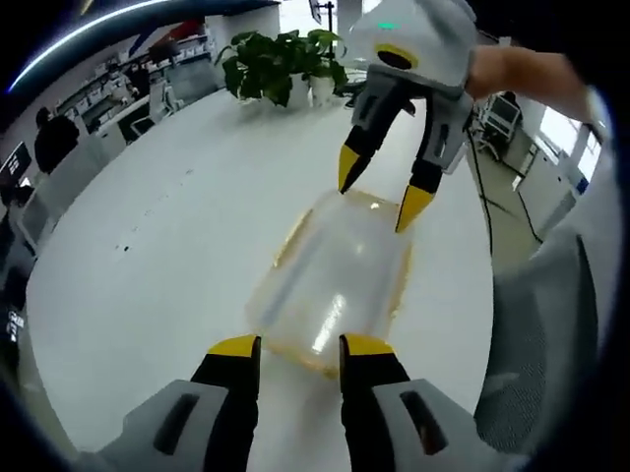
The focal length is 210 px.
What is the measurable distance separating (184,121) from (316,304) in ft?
2.73

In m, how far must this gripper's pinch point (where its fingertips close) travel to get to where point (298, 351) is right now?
0.10

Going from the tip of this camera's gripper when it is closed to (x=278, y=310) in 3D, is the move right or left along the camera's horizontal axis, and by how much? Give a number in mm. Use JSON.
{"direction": "left", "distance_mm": 35}

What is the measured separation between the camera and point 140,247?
0.27m

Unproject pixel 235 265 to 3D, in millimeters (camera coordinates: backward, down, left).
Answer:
(-256, 34, 98)

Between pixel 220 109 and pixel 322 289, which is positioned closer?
pixel 322 289

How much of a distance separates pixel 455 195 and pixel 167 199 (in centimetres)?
57.2

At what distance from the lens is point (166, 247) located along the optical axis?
0.27 m

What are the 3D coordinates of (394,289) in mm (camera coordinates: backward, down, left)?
(-234, 62, -100)

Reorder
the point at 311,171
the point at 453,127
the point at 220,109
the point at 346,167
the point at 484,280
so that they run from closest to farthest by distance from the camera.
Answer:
the point at 453,127
the point at 346,167
the point at 484,280
the point at 311,171
the point at 220,109

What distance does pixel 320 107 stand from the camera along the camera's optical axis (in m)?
0.57

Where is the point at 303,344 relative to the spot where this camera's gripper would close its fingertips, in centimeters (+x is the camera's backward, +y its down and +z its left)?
(-7.6, 6.1, 0.6)

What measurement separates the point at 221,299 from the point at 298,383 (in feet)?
0.43

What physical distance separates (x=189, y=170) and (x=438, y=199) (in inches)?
20.29

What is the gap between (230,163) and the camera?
0.39 meters

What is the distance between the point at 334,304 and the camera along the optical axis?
0.23 m

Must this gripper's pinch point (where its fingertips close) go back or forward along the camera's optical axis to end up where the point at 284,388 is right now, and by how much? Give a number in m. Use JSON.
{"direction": "forward", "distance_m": 0.047}

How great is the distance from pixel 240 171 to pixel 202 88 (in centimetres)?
239.0

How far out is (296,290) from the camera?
237 millimetres

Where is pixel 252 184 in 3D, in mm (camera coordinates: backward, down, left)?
(-347, -95, 104)

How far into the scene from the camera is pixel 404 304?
0.729 ft

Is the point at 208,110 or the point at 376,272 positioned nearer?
the point at 376,272

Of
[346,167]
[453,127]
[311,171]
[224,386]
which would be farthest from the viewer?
[311,171]

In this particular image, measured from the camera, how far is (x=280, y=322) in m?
0.21

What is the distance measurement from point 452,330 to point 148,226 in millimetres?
507

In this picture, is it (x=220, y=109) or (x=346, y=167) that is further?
(x=220, y=109)

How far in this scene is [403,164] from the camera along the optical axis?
0.39 m
